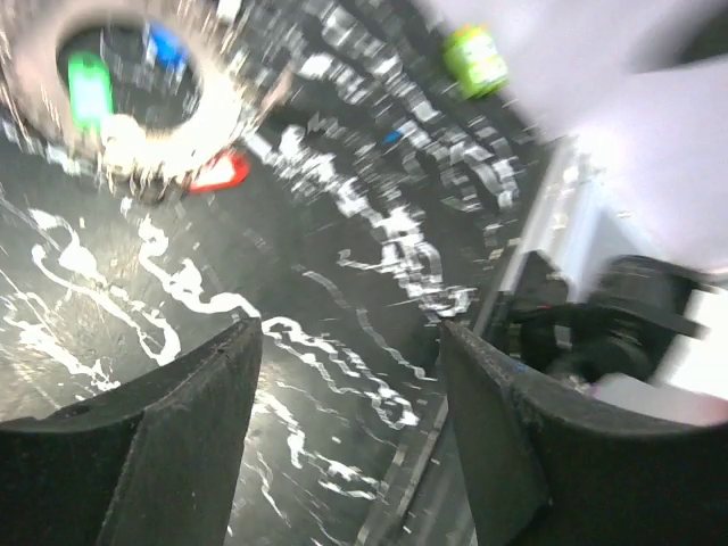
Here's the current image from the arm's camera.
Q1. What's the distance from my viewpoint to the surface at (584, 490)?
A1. Depth: 2.3 in.

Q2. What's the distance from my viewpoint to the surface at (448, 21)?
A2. Depth: 19.1 in.

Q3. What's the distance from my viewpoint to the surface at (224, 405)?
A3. Depth: 4.3 in.

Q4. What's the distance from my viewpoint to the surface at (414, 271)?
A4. Depth: 15.1 in.

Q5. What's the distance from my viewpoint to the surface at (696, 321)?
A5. Depth: 11.6 in.

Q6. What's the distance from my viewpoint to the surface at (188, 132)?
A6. Depth: 12.0 in.

